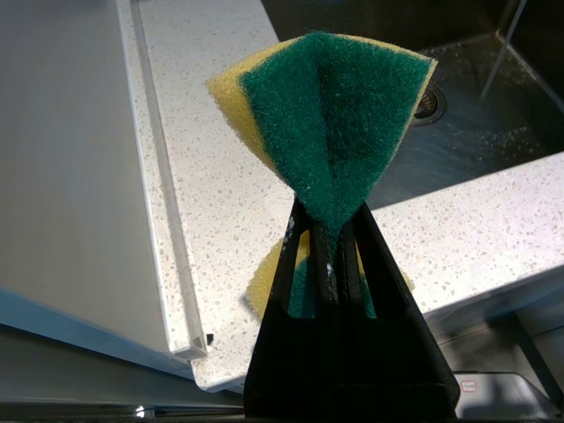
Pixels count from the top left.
1. The surface at 70,140 further away than the surface at 234,231? True or false?
False.
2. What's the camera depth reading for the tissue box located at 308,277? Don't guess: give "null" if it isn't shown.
null
